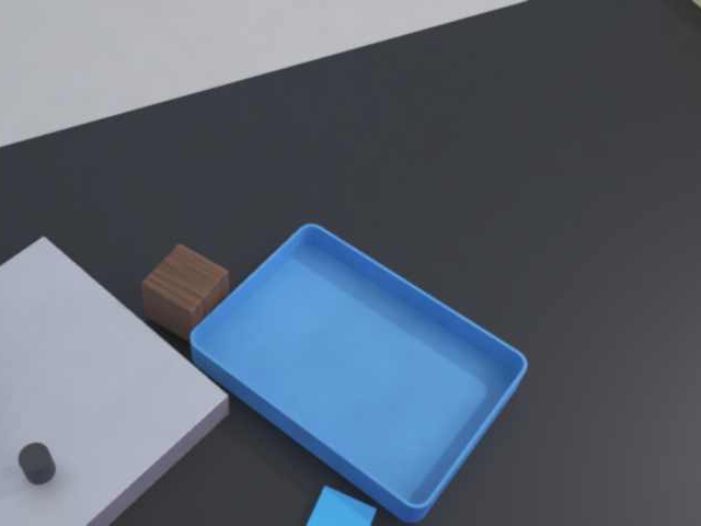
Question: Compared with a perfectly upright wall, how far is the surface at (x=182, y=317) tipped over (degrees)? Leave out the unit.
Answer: 0

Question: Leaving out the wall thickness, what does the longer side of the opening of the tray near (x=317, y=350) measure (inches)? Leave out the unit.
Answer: 6

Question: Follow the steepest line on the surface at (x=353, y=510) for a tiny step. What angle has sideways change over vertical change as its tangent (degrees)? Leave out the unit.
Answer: 90

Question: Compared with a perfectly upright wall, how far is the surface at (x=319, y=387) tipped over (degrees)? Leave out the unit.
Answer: 90

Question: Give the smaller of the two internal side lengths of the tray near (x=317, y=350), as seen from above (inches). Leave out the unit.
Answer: 4

